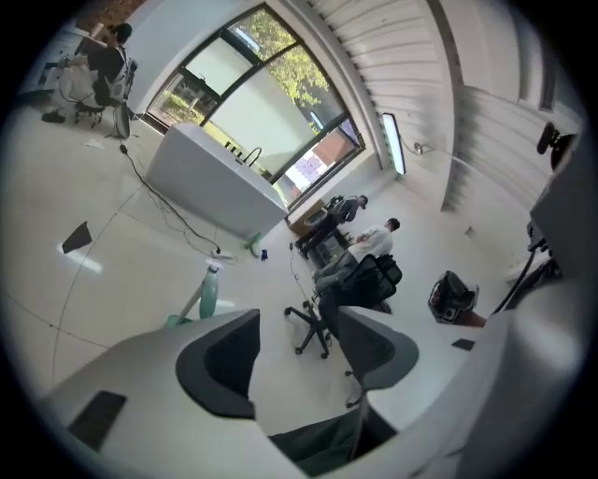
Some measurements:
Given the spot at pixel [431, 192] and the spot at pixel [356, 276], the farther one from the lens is the spot at pixel [431, 192].
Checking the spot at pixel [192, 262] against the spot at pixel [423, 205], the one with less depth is the spot at pixel [192, 262].
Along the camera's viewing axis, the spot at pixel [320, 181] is 5.3m out.
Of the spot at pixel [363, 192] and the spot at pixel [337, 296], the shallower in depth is the spot at pixel [337, 296].
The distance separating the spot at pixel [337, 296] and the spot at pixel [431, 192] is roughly 4.7m.
